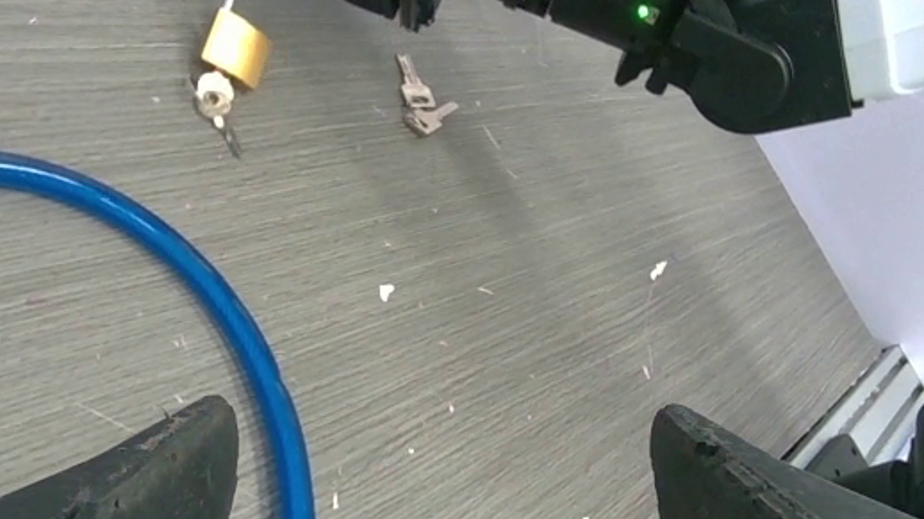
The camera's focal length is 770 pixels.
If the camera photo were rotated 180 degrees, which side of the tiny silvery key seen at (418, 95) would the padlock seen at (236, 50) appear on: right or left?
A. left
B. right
B. right
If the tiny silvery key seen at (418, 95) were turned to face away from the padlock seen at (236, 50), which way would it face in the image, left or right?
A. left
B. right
B. right
